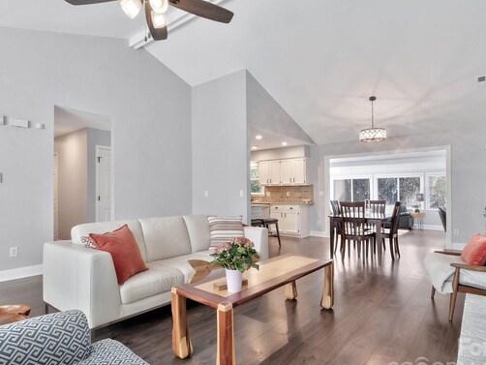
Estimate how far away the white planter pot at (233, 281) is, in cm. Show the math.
Edges: (233, 269), (233, 293)
Actual size ≈ 15.7 cm
Size in the image = 293 − 269 = 24 px
Focal length ≈ 300 px
Distance = focal length × actual size ÷ size in the image = 300 × 15.7 ÷ 24 = 196.2 cm
